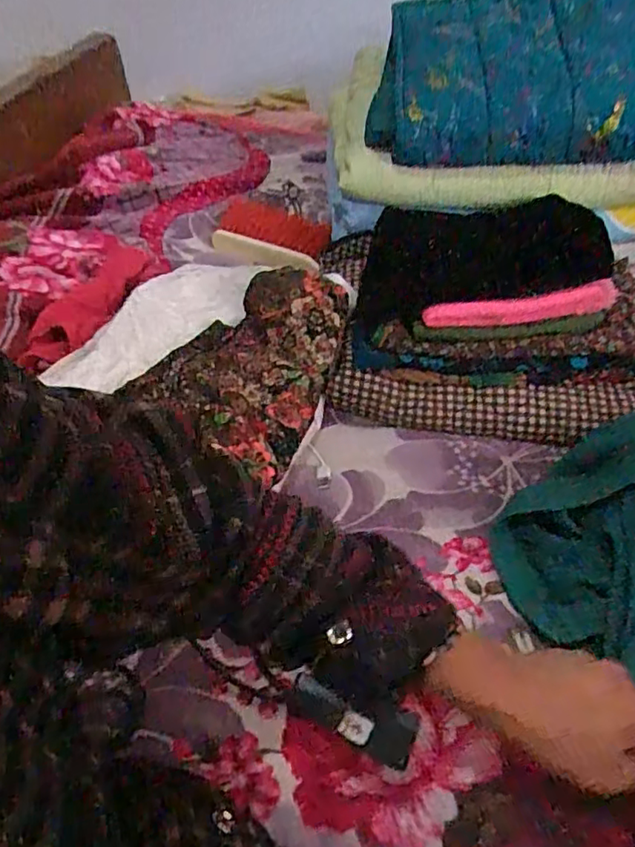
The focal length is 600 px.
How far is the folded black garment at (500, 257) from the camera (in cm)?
65.2
